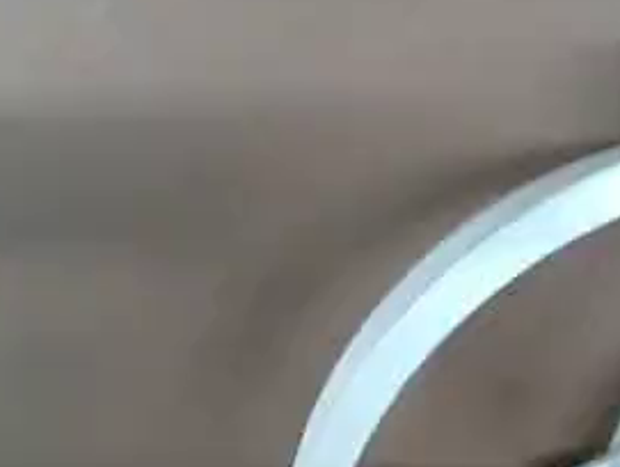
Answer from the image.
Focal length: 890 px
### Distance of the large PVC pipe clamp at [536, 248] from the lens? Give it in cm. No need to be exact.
Its depth is about 13cm.

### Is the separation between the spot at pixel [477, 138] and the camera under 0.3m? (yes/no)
Yes.

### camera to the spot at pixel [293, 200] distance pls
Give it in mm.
About 180mm from the camera.

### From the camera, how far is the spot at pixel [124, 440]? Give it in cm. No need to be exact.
19cm.

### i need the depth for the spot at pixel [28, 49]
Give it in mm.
About 186mm from the camera.

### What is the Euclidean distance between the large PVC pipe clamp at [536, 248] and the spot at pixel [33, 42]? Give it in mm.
Best guess: 114mm.

